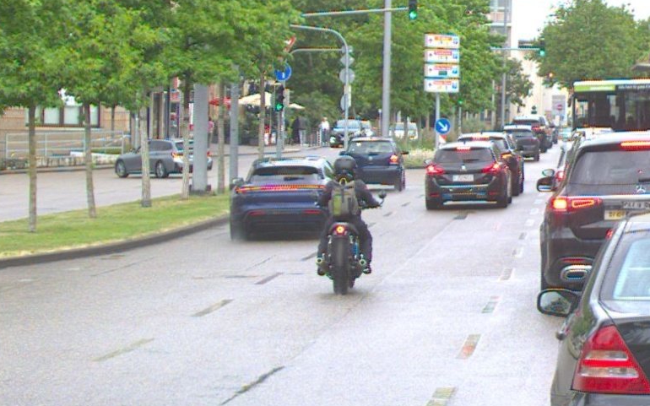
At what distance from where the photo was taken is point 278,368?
21.4m

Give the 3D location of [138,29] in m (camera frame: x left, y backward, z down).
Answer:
(3.30, -51.54, -3.06)

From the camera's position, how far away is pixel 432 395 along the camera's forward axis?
19.0 metres

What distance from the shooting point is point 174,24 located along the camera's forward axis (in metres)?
56.5

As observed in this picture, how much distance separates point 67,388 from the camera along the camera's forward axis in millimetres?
19847

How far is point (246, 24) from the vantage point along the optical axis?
6903 cm

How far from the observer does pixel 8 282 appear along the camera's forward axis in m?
34.1

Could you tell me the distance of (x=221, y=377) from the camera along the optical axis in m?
20.6

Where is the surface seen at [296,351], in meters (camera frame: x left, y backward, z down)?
(0.23, -23.45, 1.19)

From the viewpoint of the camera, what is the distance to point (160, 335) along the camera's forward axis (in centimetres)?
2570

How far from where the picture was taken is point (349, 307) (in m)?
29.1
